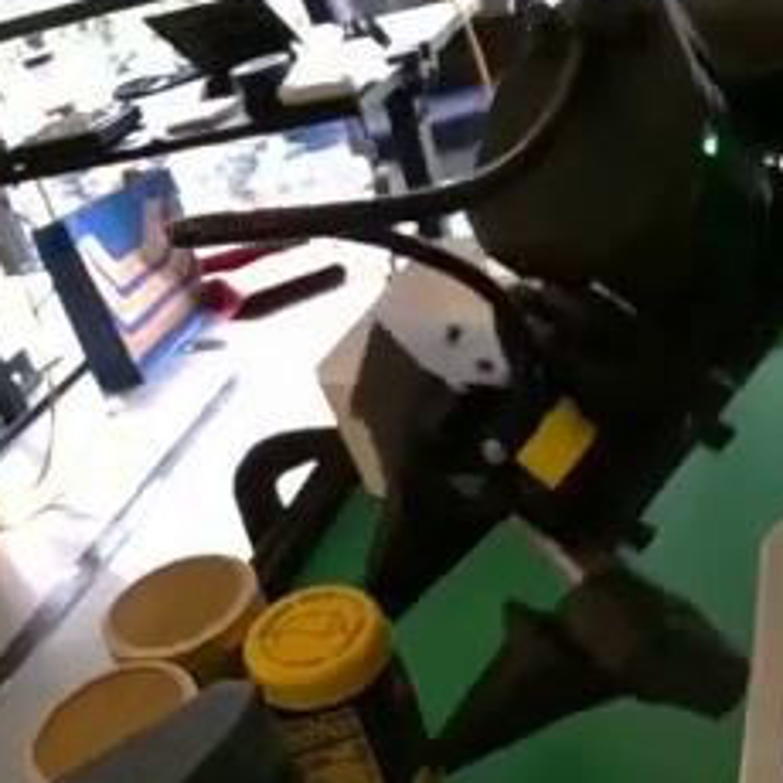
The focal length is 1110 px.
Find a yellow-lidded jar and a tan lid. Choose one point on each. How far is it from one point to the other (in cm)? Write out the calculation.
Yellow-lidded jar: pixel (325, 665), depth ~ 35.6 cm
Tan lid: pixel (141, 689), depth ~ 36.2 cm
Difference across the image ~ 6.2 cm
Depth difference = 36.2 - 35.6 = 0.6 cm
Straight-line distance = sqrt(difference across the image**2 + depth difference**2) = sqrt(6.2**2 + 0.6**2) = 6.2 cm
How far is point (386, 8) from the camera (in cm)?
284.0
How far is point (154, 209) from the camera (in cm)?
337.1
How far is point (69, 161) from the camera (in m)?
2.251
